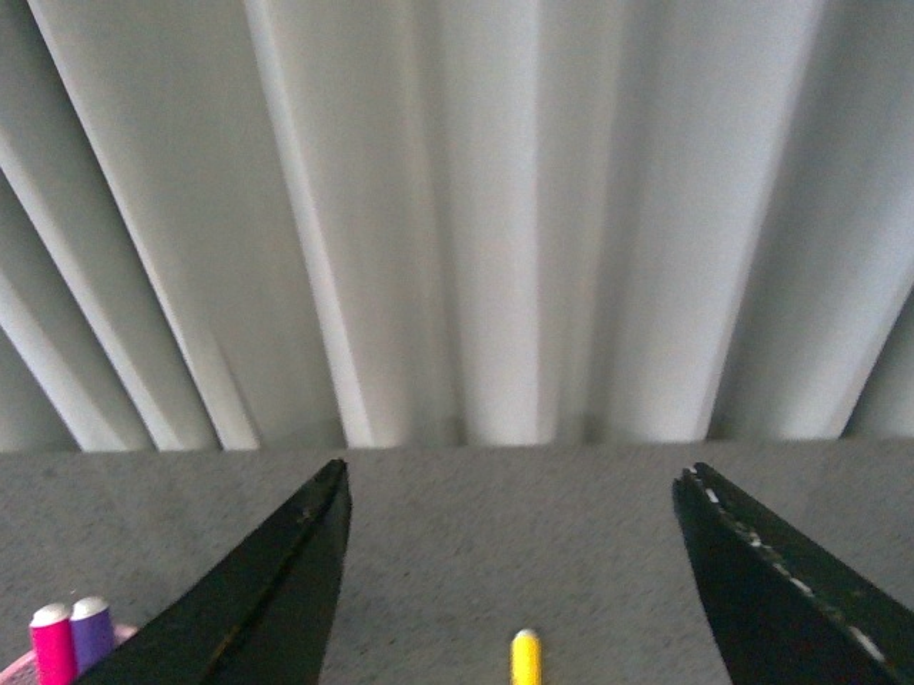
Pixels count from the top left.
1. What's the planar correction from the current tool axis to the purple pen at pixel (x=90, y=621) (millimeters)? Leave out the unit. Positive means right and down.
(-184, 178)
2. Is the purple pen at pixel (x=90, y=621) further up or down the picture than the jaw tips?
down
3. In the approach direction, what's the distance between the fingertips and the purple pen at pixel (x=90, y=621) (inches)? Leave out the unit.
3.6
